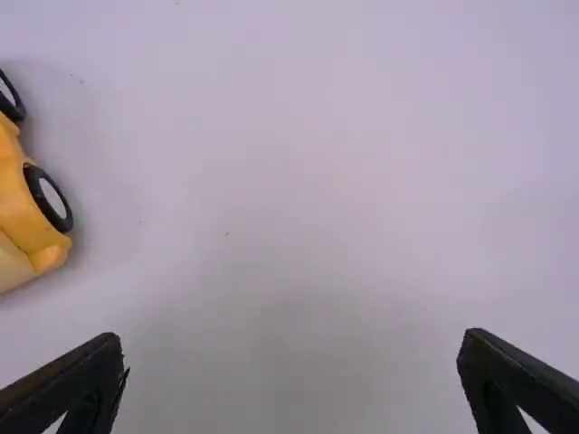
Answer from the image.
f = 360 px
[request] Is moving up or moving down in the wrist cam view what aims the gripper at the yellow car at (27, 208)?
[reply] up
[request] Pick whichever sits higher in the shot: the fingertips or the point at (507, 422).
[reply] the fingertips
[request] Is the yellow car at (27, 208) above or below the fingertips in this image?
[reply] above
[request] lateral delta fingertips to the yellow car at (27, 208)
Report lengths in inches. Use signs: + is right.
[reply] -3.4
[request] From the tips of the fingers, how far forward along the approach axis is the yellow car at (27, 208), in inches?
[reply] 1.4
